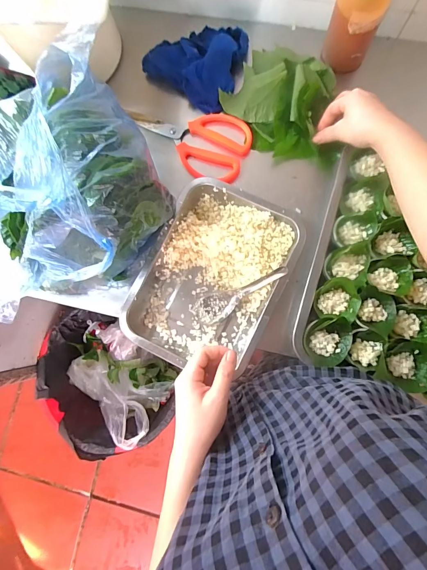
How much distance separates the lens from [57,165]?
331mm

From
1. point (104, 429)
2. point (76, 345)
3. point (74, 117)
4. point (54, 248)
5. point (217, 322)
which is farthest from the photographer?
point (76, 345)

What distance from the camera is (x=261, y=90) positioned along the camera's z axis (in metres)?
0.492

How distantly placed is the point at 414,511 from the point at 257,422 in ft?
0.598

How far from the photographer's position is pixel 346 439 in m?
0.209

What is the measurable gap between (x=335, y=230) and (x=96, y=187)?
0.315 m

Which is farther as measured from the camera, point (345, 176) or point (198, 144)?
point (198, 144)

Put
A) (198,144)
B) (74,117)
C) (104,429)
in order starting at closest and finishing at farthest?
1. (74,117)
2. (198,144)
3. (104,429)

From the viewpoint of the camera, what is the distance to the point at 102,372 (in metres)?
0.941

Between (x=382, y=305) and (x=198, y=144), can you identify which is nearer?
(x=382, y=305)

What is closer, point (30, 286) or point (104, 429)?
point (30, 286)

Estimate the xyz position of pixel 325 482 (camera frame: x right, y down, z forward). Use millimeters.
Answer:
(71, 124, 202)

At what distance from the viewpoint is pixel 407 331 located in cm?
42.5

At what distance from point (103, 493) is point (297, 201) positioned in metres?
1.292

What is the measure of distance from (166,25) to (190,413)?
61.7 cm

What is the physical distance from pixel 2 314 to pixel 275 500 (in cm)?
38.5

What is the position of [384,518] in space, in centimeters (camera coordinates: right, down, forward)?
(9.1, 12.3, 17.0)

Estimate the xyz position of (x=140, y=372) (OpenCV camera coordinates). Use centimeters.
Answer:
(-22.3, 26.6, 98.0)

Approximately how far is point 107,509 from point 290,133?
4.629ft

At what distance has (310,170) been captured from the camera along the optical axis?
499mm

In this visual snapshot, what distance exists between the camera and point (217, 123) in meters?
0.521

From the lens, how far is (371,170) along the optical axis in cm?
44.5

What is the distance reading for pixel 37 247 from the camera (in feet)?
1.256
